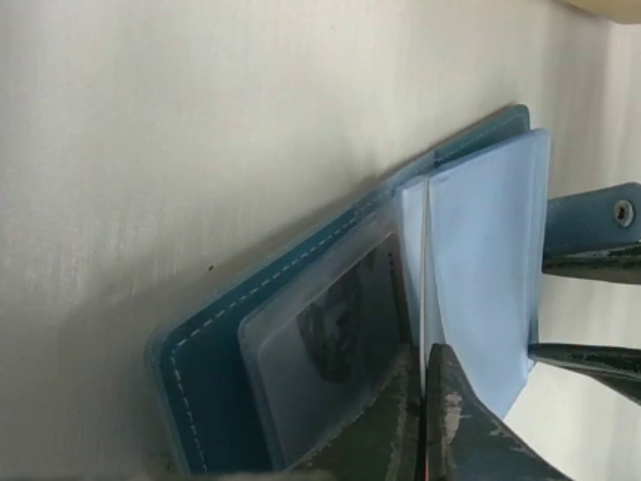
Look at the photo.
the point at (x=211, y=8) range from camera: 0.120 meters
foreground pick, the point at (x=40, y=17) vs the point at (x=531, y=82): the point at (x=40, y=17)
the point at (x=323, y=96) distance from the point at (x=243, y=285): 0.046 meters
measured distance the point at (x=531, y=82) to the point at (x=17, y=328): 0.184 meters
farther from camera (the point at (x=98, y=23) vs the point at (x=243, y=285)): the point at (x=243, y=285)
